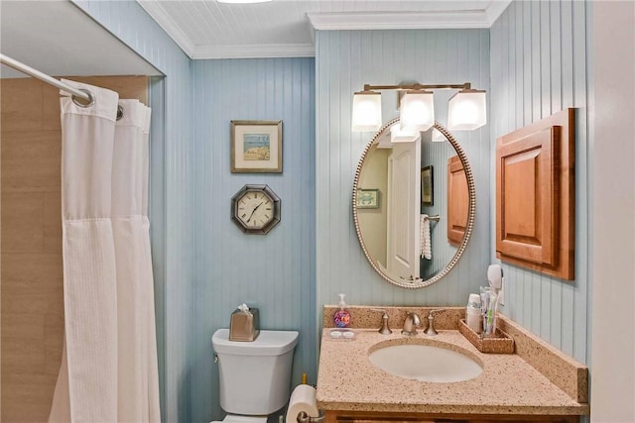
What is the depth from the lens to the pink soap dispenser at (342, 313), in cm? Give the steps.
Opposite edges: (341, 293), (341, 328)
True size across the line of sight ≈ 16.3 cm
Size in pixels = 328 - 293 = 35 px
Focal length ≈ 390 px
Distance from the camera = focal length * true size / size in pixels = 390 * 16.3 / 35 = 181.6 cm
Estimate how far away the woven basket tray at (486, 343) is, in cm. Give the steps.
Opposite edges: (458, 329), (515, 344)
True size across the line of sight ≈ 23.8 cm
Size in pixels = sqrt((515 - 458)^2 + (344 - 329)^2) = 59 px
Distance from the camera = focal length * true size / size in pixels = 390 * 23.8 / 59 = 157.3 cm
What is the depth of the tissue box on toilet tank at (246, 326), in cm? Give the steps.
Opposite edges: (249, 307), (249, 341)
True size across the line of sight ≈ 18.1 cm
Size in pixels = 341 - 307 = 34 px
Distance from the camera = focal length * true size / size in pixels = 390 * 18.1 / 34 = 207.6 cm
